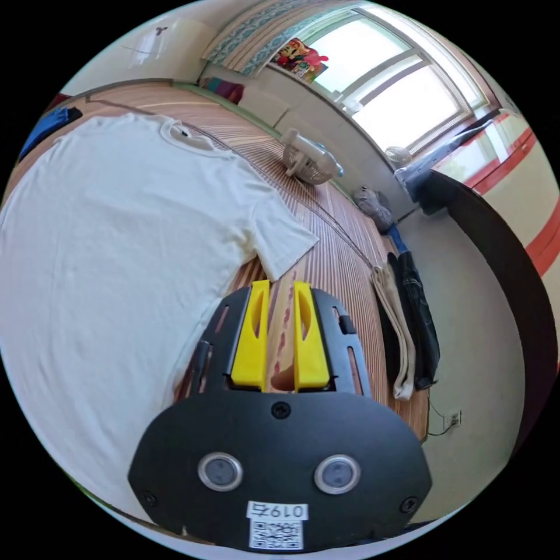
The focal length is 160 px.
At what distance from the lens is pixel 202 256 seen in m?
0.20

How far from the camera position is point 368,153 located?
3.493 ft

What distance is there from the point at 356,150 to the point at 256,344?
1703 millimetres

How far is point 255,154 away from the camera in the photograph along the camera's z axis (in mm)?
490

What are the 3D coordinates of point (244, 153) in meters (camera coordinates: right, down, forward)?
(-0.122, -0.425, 0.427)

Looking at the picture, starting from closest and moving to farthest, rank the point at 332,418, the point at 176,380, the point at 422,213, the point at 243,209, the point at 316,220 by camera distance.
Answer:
the point at 332,418, the point at 176,380, the point at 243,209, the point at 316,220, the point at 422,213

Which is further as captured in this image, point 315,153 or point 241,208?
point 315,153

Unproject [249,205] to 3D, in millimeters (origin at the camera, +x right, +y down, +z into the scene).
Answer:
(-64, -156, 299)

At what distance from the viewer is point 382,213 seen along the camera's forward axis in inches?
47.53

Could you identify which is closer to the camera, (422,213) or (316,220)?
(316,220)

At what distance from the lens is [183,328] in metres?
0.15

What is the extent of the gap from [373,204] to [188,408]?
5.144 feet

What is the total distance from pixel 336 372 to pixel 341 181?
66.15 inches

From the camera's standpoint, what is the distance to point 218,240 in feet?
0.73

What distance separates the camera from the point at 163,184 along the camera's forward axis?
196 mm

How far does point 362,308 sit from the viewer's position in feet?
1.33

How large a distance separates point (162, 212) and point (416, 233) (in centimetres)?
189.7

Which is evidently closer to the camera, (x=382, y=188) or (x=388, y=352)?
(x=388, y=352)

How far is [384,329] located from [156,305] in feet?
1.82

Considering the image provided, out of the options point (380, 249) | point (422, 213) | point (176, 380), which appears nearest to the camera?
point (176, 380)

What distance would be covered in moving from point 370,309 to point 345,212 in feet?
2.01

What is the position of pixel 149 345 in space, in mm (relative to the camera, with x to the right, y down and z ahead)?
(-130, 60, 122)

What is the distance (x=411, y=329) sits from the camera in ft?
1.23
